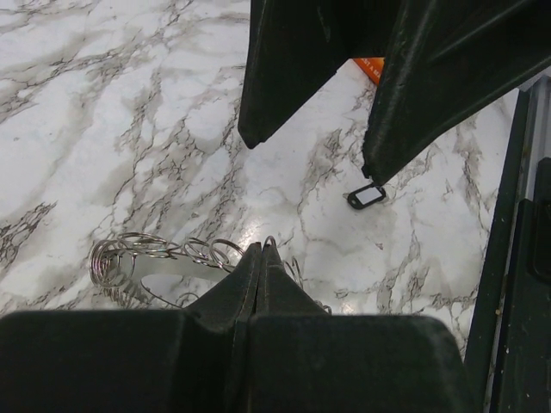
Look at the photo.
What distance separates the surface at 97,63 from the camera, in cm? approximately 37.6 centimetres
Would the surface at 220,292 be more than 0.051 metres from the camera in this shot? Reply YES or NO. YES
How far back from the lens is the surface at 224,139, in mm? approximately 361 millimetres
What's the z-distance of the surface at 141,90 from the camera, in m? approximately 0.370 metres
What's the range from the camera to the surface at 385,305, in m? approximately 0.308 metres
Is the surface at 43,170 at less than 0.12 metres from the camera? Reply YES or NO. NO
